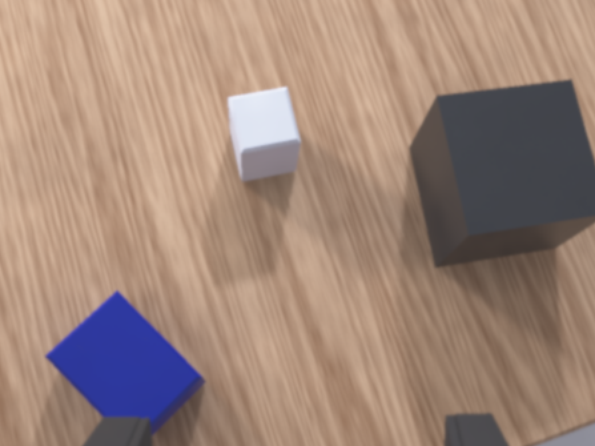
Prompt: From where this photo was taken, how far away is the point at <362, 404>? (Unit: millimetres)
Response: 338 millimetres

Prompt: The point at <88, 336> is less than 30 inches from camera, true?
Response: Yes

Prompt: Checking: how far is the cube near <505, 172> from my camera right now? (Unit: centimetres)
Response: 30.7 centimetres

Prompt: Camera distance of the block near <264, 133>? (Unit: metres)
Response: 0.327 metres

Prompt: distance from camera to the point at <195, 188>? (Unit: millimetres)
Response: 360 millimetres

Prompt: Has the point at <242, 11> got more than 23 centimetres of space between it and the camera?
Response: Yes

